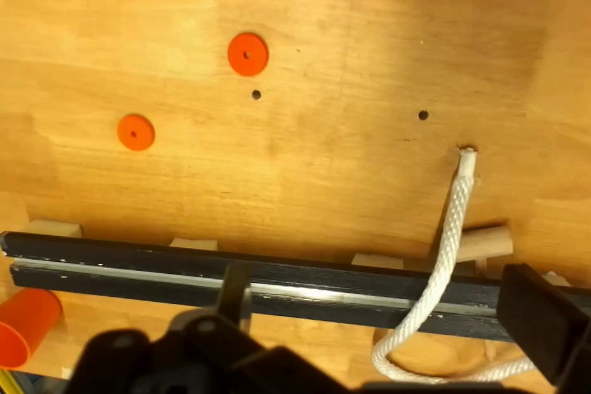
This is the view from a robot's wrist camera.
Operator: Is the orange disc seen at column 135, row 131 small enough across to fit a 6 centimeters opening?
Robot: yes
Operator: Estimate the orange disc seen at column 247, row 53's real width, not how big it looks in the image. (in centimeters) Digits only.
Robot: 3.8
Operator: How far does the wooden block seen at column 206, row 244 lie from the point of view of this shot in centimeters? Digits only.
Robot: 53.4
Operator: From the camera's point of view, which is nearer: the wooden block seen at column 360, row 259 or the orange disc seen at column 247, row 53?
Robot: orange disc
